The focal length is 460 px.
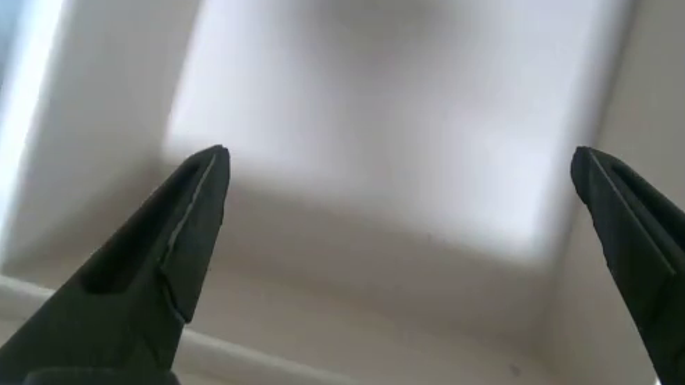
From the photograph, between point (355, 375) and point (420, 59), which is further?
point (420, 59)

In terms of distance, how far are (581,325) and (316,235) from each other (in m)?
0.201

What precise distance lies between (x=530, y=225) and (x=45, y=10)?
33.9cm

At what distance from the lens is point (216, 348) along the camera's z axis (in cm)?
25.7

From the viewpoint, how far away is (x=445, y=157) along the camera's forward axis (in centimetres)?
35.4

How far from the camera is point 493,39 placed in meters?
0.347

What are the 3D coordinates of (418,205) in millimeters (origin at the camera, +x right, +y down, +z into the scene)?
(61, 10, 358)

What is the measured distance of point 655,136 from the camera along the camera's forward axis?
0.262 metres

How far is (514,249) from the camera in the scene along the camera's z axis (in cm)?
35.5

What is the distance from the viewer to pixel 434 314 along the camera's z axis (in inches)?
14.29

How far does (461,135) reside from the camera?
0.352 metres

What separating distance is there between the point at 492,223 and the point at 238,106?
222 mm

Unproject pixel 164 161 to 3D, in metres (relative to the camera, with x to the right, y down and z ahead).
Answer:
(-0.139, -0.025, 0.366)

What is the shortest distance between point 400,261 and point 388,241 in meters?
0.019

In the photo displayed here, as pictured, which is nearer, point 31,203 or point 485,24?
point 31,203

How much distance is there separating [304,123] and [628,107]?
0.774 ft

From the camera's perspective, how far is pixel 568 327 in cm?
32.0

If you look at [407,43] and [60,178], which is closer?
[60,178]

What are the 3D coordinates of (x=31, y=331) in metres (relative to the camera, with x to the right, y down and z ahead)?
(-0.052, 0.023, 0.080)

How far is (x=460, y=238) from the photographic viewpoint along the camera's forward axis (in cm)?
35.8
